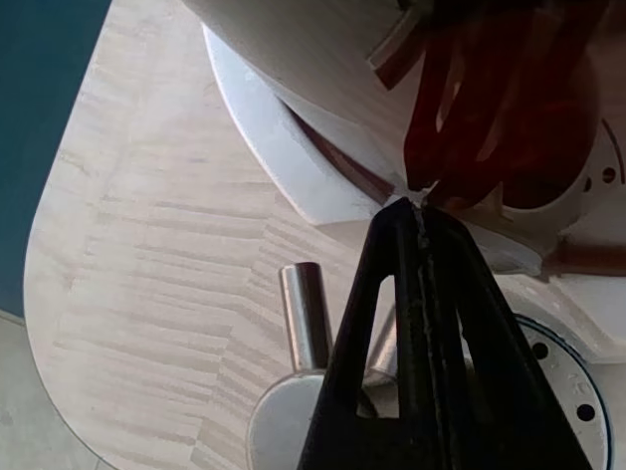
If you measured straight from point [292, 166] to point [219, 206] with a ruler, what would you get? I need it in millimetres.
274 millimetres.
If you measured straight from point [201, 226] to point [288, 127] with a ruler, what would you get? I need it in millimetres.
277 millimetres.
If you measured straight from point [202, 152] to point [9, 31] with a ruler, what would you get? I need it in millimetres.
698 millimetres.
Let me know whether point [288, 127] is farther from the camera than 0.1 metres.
Yes.
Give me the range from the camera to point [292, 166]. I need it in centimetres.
15.8 centimetres.
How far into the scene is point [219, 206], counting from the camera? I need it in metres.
0.427 metres.
